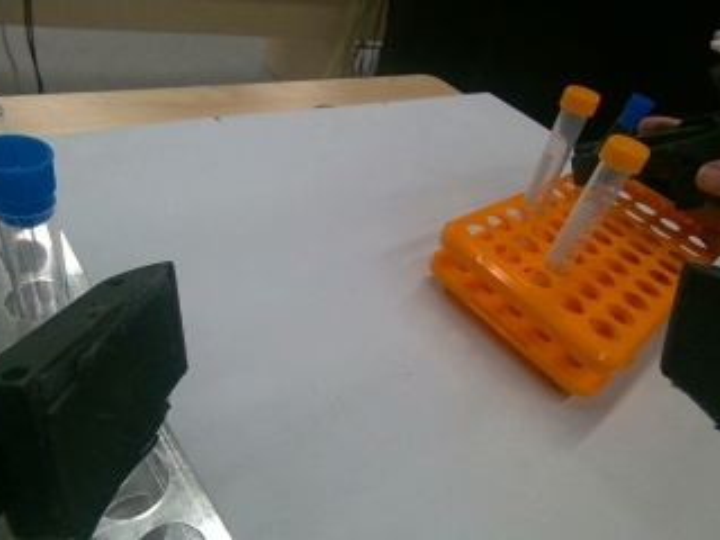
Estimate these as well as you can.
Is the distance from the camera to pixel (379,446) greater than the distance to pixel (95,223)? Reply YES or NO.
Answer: NO
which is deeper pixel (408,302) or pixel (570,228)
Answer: pixel (408,302)
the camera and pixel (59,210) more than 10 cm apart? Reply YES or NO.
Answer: YES
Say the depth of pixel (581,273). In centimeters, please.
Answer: 29 cm
